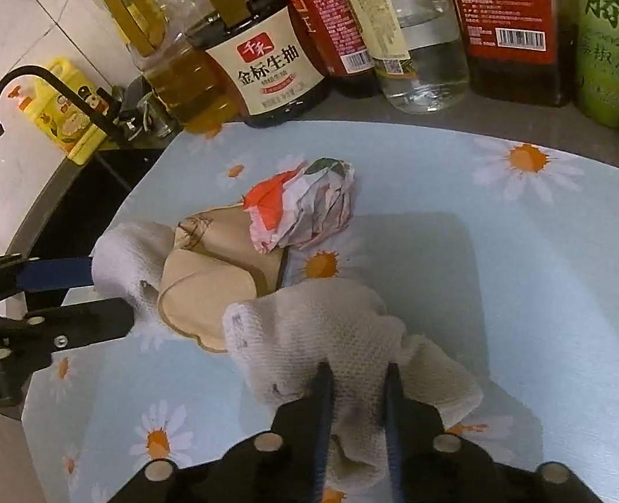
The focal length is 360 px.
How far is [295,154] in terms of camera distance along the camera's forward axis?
0.869 feet

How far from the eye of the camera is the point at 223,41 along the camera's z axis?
0.24 metres

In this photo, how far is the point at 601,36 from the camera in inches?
4.55

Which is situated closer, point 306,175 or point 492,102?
point 306,175

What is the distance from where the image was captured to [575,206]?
0.14 m

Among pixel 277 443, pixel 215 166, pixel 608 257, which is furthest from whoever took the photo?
pixel 215 166

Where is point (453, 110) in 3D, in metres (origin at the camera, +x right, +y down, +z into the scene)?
(0.095, -0.099, 0.217)

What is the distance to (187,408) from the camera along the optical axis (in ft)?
0.60

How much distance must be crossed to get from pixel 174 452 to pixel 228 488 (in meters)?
0.14

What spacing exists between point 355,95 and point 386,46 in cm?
8.5

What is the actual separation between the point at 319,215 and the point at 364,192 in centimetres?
4.4

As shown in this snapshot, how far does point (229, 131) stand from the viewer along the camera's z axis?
1.126 ft

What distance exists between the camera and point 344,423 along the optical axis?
0.355ft

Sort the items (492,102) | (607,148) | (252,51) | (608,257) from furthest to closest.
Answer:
(252,51)
(492,102)
(607,148)
(608,257)

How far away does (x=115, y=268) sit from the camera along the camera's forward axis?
6.20 inches

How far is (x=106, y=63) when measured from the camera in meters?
0.58

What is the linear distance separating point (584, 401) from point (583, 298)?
0.04 meters

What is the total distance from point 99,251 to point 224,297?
7.5 cm

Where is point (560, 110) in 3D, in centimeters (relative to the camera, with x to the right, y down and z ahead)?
(15.8, -9.9, 17.7)

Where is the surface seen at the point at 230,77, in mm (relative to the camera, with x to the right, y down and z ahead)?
(-68, -145, 265)

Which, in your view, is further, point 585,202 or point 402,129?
point 402,129

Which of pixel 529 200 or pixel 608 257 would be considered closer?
pixel 608 257

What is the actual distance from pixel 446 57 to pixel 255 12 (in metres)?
0.14
